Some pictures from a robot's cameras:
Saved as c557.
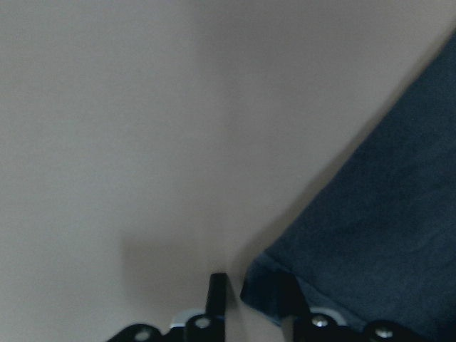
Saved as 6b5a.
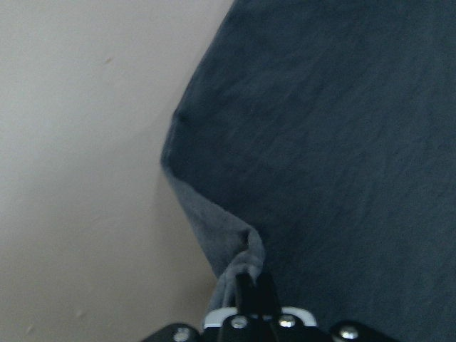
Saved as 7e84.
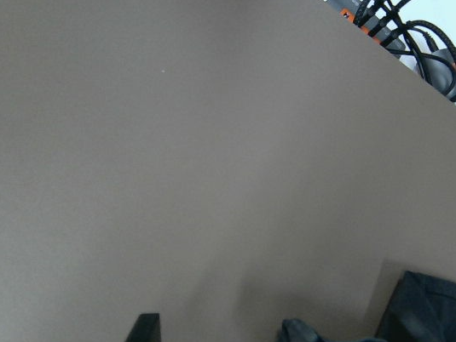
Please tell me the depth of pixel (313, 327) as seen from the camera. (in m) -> Approximately 0.234 m
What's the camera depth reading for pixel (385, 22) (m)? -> Approximately 0.351 m
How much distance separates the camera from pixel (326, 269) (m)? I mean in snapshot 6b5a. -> Approximately 0.184 m
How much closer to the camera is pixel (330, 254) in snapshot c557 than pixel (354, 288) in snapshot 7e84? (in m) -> 0.091 m
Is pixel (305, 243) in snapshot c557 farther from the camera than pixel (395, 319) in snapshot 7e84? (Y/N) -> Y
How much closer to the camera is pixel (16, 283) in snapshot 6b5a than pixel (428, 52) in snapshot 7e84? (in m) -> 0.225 m
